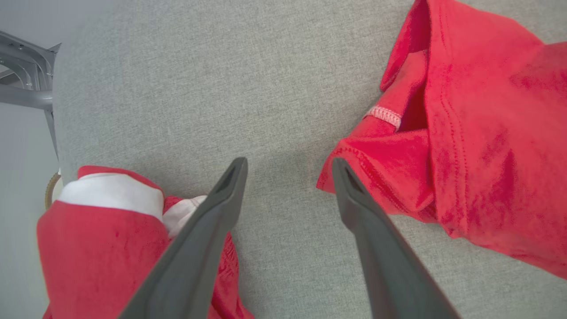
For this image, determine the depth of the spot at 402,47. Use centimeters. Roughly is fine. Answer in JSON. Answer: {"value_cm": 16}
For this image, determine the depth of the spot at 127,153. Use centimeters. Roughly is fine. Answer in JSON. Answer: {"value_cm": 19}
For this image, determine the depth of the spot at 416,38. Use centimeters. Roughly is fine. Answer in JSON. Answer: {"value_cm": 16}
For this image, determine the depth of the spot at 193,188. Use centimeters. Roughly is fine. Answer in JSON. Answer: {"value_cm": 18}
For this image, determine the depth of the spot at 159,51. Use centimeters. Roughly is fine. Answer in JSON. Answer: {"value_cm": 18}
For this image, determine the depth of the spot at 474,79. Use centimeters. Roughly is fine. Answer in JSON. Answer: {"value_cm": 13}
